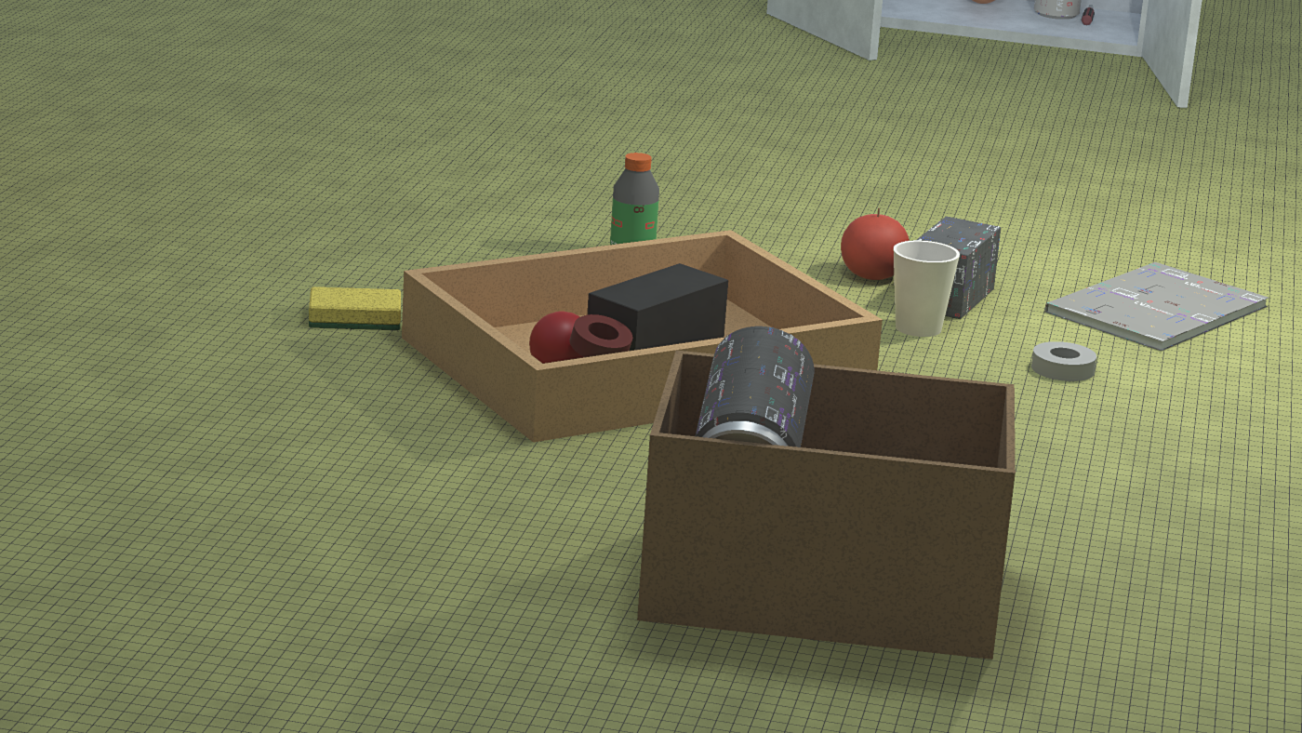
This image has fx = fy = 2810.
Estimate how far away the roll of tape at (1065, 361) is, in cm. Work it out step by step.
Physical size ≈ 6.6 cm
Edge pixels: (1032, 357), (1095, 365)
Size in the image = √((1095 - 1032)² + (365 - 357)²) = 64 px
Distance from the camera = focal length · physical size / size in the image = 2810 · 6.6 / 64 = 289.8 cm
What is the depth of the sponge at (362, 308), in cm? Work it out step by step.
Physical size ≈ 9.6 cm
Edge pixels: (309, 307), (400, 310)
Size in the image = √((400 - 309)² + (310 - 307)²) = 91 px
Distance from the camera = focal length · physical size / size in the image = 2810 · 9.6 / 91 = 296.4 cm
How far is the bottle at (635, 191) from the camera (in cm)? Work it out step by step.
Physical size ≈ 10.2 cm
Edge pixels: (633, 241), (638, 152)
Size in the image = √((638 - 633)² + (241 - 152)²) = 89 px
Distance from the camera = focal length · physical size / size in the image = 2810 · 10.2 / 89 = 322.0 cm
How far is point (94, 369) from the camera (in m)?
2.815
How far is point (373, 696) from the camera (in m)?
2.216
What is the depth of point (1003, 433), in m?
2.419
